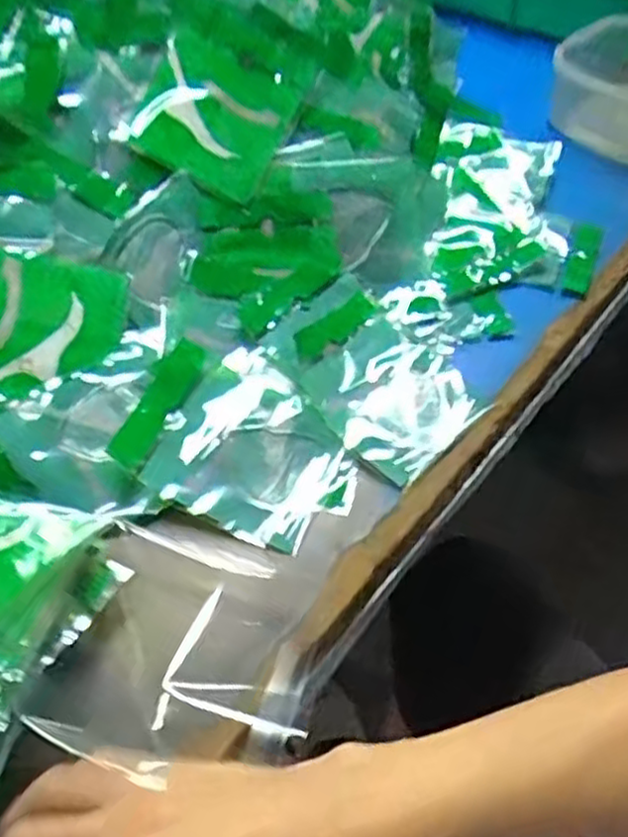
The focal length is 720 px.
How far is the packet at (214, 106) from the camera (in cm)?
54.4
